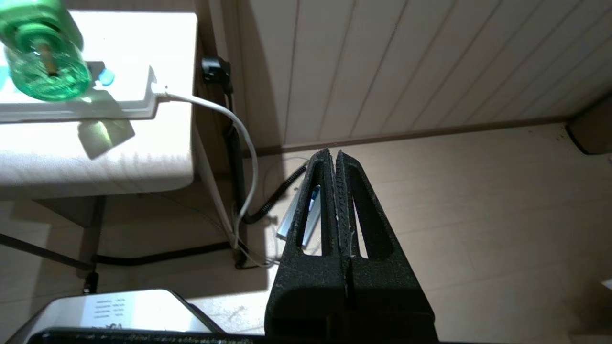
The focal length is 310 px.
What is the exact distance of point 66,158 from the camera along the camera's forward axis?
1.043ft

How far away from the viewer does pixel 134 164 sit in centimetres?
31.9

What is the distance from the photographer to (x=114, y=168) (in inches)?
12.49

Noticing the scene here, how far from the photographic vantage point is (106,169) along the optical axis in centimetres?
31.6

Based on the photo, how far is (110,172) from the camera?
317 mm

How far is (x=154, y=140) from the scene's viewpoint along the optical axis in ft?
1.084

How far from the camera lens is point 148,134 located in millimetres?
333
